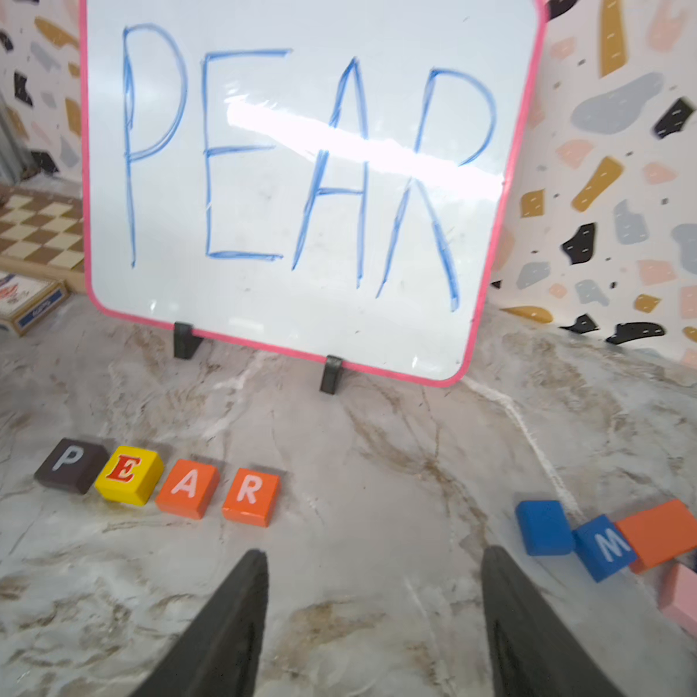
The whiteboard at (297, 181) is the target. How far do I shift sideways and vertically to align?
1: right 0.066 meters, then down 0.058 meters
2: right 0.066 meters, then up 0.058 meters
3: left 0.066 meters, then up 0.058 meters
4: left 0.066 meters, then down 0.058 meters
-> 3
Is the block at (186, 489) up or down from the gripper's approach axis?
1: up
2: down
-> 2
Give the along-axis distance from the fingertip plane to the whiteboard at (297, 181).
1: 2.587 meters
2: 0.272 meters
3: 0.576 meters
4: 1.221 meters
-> 2
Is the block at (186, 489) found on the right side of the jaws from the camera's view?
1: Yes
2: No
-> 2
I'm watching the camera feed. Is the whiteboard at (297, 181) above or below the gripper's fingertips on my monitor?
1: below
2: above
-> 2
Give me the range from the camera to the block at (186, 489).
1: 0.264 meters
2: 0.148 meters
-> 1
